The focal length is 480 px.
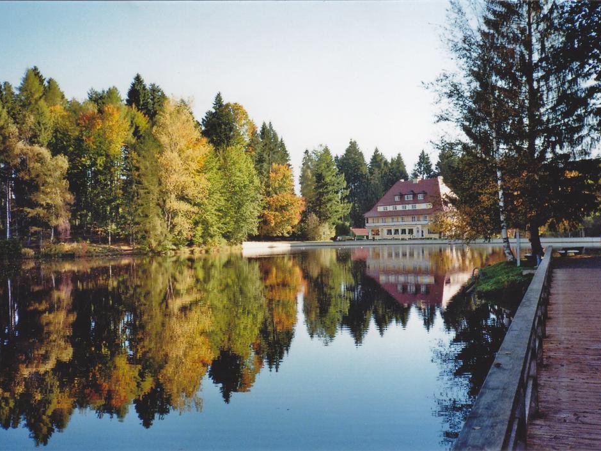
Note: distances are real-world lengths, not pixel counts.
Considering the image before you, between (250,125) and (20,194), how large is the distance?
4048 centimetres

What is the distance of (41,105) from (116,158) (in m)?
8.13

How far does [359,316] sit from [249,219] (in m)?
40.7

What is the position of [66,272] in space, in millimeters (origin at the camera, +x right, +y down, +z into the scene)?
(-13422, 2674, 27460)

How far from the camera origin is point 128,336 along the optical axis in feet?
38.5

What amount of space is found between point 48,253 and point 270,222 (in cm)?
2988

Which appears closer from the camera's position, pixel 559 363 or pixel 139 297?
pixel 559 363

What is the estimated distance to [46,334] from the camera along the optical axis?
39.4 feet

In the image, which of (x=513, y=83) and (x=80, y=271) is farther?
(x=80, y=271)

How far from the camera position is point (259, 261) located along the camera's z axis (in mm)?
36263

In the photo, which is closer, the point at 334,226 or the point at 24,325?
the point at 24,325

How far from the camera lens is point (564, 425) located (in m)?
4.14

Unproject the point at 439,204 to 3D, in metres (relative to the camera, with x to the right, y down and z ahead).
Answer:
(6.17, -0.94, 21.19)

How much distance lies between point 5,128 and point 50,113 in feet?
37.2

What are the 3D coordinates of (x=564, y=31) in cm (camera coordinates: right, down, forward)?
(877, -643, 1584)

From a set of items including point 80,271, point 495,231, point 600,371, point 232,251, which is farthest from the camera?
point 232,251

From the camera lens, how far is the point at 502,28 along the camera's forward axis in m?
18.3

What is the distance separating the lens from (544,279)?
28.4ft

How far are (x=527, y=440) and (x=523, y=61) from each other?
17548 mm

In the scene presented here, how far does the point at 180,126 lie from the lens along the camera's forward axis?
42.3m

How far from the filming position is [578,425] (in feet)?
13.6

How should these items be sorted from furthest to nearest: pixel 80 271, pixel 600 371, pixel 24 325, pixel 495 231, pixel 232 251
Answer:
pixel 232 251 > pixel 80 271 > pixel 495 231 > pixel 24 325 > pixel 600 371

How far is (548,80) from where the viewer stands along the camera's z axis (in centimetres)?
1778
